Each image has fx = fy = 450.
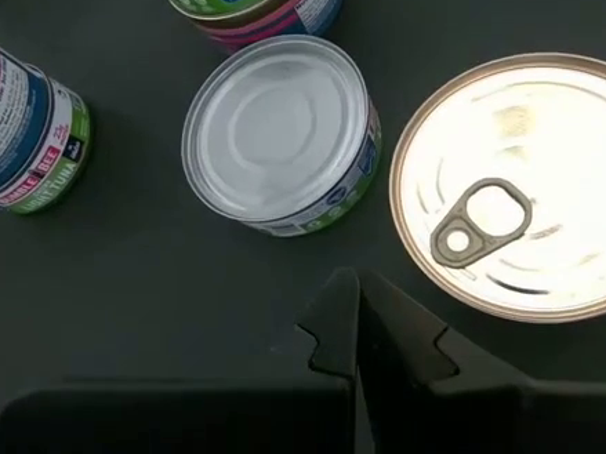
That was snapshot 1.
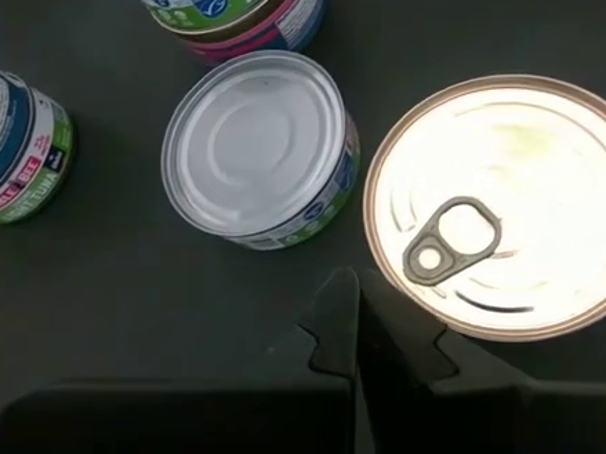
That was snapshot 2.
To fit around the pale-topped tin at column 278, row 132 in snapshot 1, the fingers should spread 8.7cm.
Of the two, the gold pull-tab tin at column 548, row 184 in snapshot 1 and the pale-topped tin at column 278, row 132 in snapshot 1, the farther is the pale-topped tin.
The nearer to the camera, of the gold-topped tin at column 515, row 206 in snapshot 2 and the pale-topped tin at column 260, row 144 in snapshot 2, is the gold-topped tin.
